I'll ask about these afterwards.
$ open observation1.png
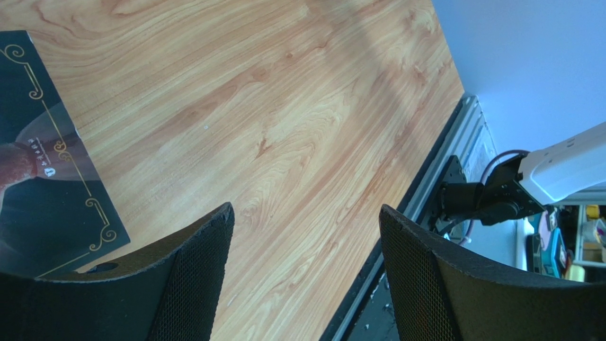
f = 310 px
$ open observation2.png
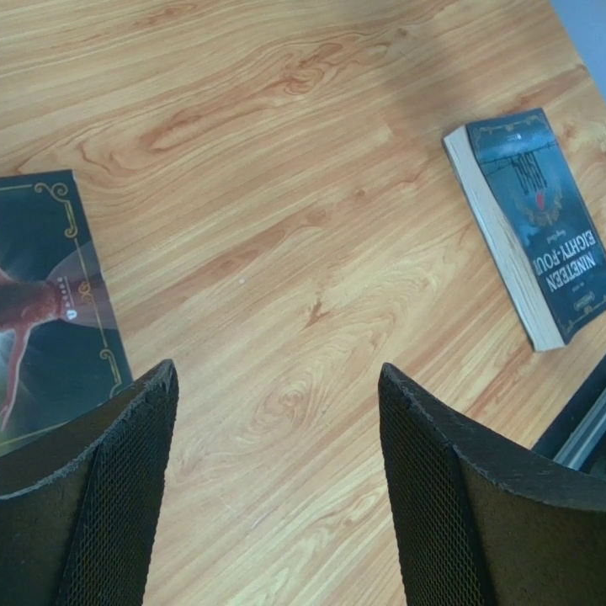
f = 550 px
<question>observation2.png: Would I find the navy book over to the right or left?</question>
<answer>Right.</answer>
